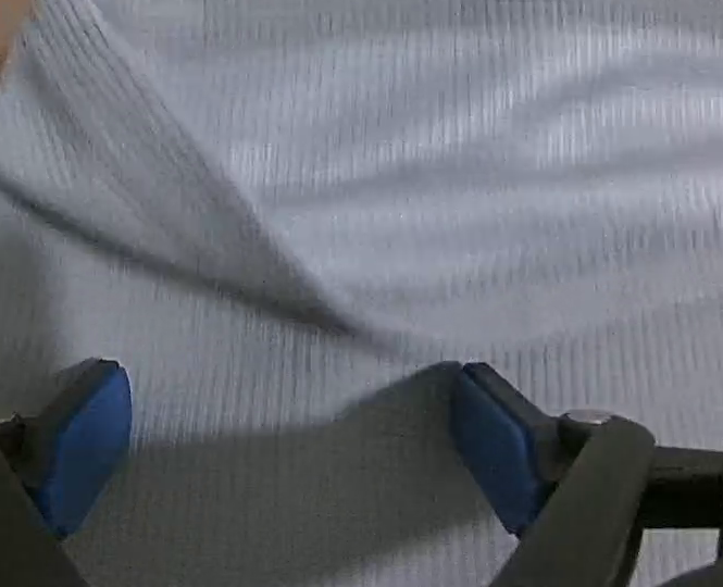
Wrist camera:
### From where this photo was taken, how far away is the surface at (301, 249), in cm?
16.7

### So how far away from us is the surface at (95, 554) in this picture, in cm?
14.2

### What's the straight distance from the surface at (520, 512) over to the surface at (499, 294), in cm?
6.2

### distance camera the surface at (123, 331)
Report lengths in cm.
16.1

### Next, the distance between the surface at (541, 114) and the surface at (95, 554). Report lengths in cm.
13.4

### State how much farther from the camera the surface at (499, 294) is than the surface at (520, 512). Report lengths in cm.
5.4

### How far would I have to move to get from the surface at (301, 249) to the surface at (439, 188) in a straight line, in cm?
3.3

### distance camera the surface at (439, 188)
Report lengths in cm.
17.2

